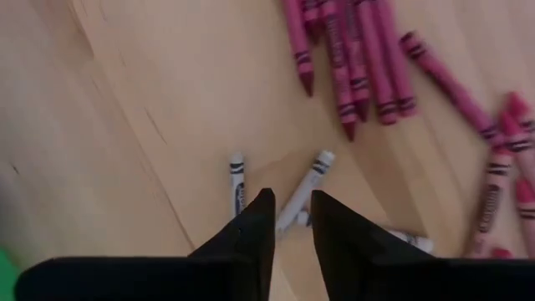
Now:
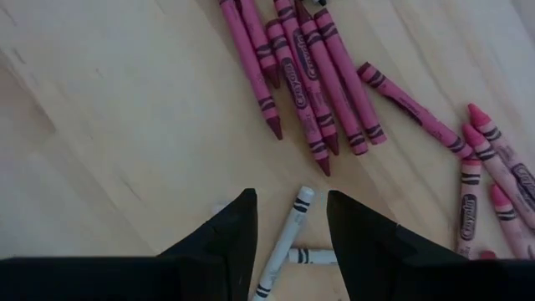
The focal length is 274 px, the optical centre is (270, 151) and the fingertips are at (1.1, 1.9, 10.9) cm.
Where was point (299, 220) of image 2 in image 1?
[315, 181]
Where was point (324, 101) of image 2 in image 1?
[362, 64]
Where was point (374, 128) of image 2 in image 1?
[407, 100]
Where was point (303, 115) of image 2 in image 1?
[337, 75]
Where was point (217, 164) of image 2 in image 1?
[244, 113]
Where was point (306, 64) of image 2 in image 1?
[350, 23]
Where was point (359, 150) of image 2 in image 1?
[388, 120]
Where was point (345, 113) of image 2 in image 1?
[381, 79]
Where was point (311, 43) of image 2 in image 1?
[359, 2]
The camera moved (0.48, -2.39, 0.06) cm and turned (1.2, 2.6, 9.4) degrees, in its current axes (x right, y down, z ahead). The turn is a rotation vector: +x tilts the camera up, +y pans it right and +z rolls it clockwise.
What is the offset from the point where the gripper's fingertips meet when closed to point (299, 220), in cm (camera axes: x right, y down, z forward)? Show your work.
Match in image 1: (315, 181)
Lens distortion: small
Without the rotation = (315, 181) rotated by (-1.2, -2.6, -9.4) degrees = (307, 180)
Shift in y = 180 - 220 = -40 px
Pixels from centre = 180 - 151 = 29 px
Depth = (focal length * move down - pixels from centre * move ahead) / shift = (274 * (-2.39) - 29 * 0.06) / (-40) = (-654.86 - 1.74) / (-40) = -656.6 / (-40) = 16.4 cm
Right of the camera = (x - centre x) * depth / focal length = (299 - 270) * 16.4 / 274 = 1.7 cm
Down from the camera = (y - centre y) * depth / focal length = (220 - 151) * 16.4 / 274 = 4.1 cm
Offset = (right, down, depth) - fingertips = (1.7, 4.1, 16.4) - (1.1, 1.9, 10.9) = (0.6, 2.2, 5.5) cm
If I closed now, would that point be between the fingertips? no
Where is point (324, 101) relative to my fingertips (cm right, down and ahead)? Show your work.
Match in image 1: (362, 64)
Lens distortion: small
Without the rotation = (362, 64) rotated by (-1.2, -2.6, -9.4) degrees = (333, 59)
Shift in y = 59 - 101 = -42 px
Pixels from centre = 59 - 151 = -92 px
Depth = (focal length * move down - pixels from centre * move ahead) / shift = (274 * (-2.39) - (-92) * 0.06) / (-42) = (-654.86 - (-5.52)) / (-42) = -649.34 / (-42) = 15.5 cm
Right of the camera = (x - centre x) * depth / focal length = (324 - 270) * 15.5 / 274 = 3.1 cm
Down from the camera = (y - centre y) * depth / focal length = (101 - 151) * 15.5 / 274 = -2.8 cm
Offset = (right, down, depth) - fingertips = (3.1, -2.8, 15.5) - (1.1, 1.9, 10.9) = (2.0, -4.7, 4.6) cm
If I closed now, would that point be between the fingertips? no
